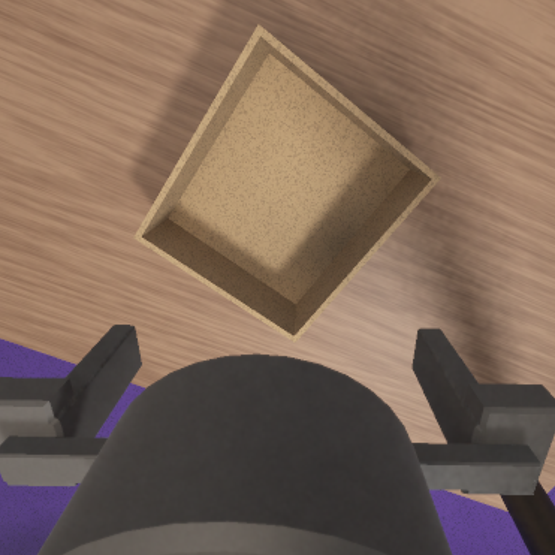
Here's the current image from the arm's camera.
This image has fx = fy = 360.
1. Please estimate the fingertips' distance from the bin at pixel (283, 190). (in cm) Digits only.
25.1
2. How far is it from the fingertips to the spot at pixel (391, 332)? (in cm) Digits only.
31.5
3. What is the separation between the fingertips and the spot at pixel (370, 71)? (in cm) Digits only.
28.7
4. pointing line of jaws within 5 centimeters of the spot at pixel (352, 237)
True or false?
false
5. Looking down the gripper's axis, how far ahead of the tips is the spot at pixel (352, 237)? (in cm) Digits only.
24.9
